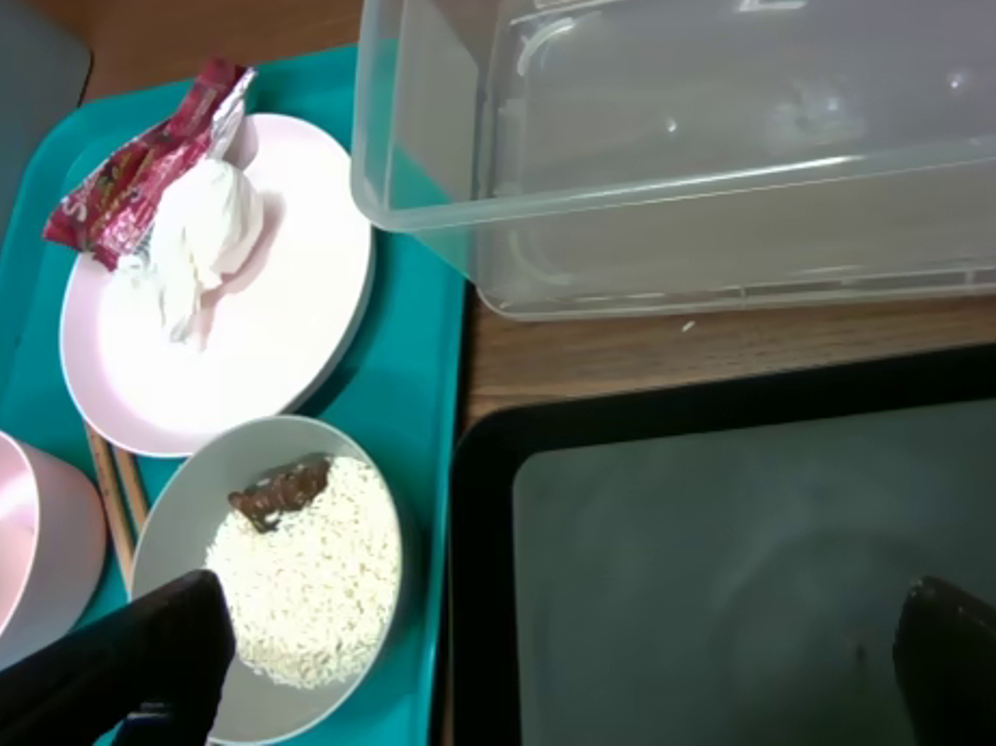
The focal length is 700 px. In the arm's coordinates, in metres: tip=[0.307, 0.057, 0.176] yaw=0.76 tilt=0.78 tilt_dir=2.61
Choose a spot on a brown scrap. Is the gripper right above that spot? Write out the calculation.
Brown scrap: pixel (281, 488)
Going straight down, the gripper lands at: (687, 592)
Gap right in the image ≈ -0.163 m
Gap up in the image ≈ 0.039 m
Image right, in the arm's axes = (cos(yaw), sin(yaw)) = (cos(0.76), sin(0.76)) = (0.725, 0.689)
Image up, in the arm's axes = (-sin(yaw), cos(yaw)) = (-0.689, 0.725)
Move = gap right × image right + gap up × image up = -0.163 × (0.725, 0.689) + 0.039 × (-0.689, 0.725) = (-0.145, -0.084) m
Target = tip + move = (0.307, 0.057) + (-0.145, -0.084) = (0.162, -0.027) m
Distance to move = √((-0.145)² + (-0.084)²) = 0.168 m
Lined up (within 0.02 m)? 0.168 ≥ 0.02, so no
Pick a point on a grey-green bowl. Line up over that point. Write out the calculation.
Grey-green bowl: pixel (201, 477)
Going straight down, the gripper lands at: (687, 592)
Gap right in the image ≈ -0.196 m
Gap up in the image ≈ 0.042 m
Image right, in the arm's axes = (cos(yaw), sin(yaw)) = (cos(0.76), sin(0.76)) = (0.725, 0.689)
Image up, in the arm's axes = (-sin(yaw), cos(yaw)) = (-0.689, 0.725)
Move = gap right × image right + gap up × image up = -0.196 × (0.725, 0.689) + 0.042 × (-0.689, 0.725) = (-0.171, -0.105) m
Target = tip + move = (0.307, 0.057) + (-0.171, -0.105) = (0.136, -0.048) m
Distance to move = √((-0.171)² + (-0.105)²) = 0.201 m
Lined up to begin with (within 0.02 m)? 0.201 ≥ 0.02, so no
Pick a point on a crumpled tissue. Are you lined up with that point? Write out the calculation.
Crumpled tissue: pixel (201, 229)
Going straight down, the gripper lands at: (687, 592)
Gap right in the image ≈ -0.223 m
Gap up in the image ≈ 0.164 m
Image right, in the arm's axes = (cos(yaw), sin(yaw)) = (cos(0.76), sin(0.76)) = (0.725, 0.689)
Image up, in the arm's axes = (-sin(yaw), cos(yaw)) = (-0.689, 0.725)
Move = gap right × image right + gap up × image up = -0.223 × (0.725, 0.689) + 0.164 × (-0.689, 0.725) = (-0.275, -0.035) m
Target = tip + move = (0.307, 0.057) + (-0.275, -0.035) = (0.032, 0.022) m
Distance to move = √((-0.275)² + (-0.035)²) = 0.277 m
Lined up (within 0.02 m)? 0.277 ≥ 0.02, so no
